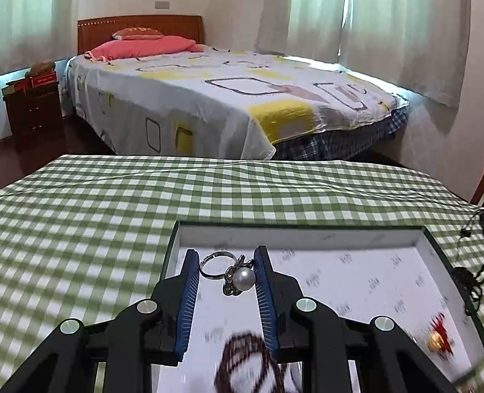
In camera coordinates, the wooden nightstand near 33,112 has a depth of 5 ft.
The real-world distance between the bed near 223,99 and the wooden nightstand near 33,112 is approximately 6 ft.
The straight-line distance between the spot at pixel 112,28 and the spot at pixel 246,112 is 7 ft.
